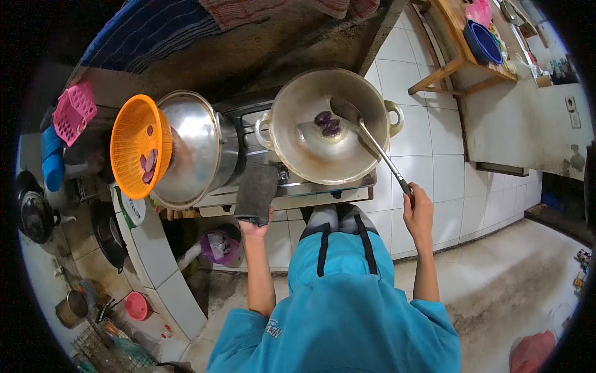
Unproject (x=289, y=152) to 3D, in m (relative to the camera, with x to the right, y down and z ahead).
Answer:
(-0.051, -0.101, 0.527)

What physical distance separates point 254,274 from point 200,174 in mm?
286

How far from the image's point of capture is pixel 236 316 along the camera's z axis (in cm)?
32.7

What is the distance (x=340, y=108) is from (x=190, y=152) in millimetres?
414

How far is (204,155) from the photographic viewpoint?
397mm

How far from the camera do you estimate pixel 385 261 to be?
47.4 cm

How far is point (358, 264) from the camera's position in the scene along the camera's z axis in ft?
1.48

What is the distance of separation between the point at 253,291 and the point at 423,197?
0.47 m

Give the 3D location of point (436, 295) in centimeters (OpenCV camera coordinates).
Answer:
(30.4, 25.2, 32.1)

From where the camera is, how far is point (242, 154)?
59.6 centimetres

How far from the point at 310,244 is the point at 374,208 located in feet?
3.00

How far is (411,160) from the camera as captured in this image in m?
1.29

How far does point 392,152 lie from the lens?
1281 mm

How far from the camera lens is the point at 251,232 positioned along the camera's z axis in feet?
1.57

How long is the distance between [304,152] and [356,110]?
7.44 inches

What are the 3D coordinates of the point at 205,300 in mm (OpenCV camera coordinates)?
(-685, 746, 974)

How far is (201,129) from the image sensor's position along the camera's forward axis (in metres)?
0.38
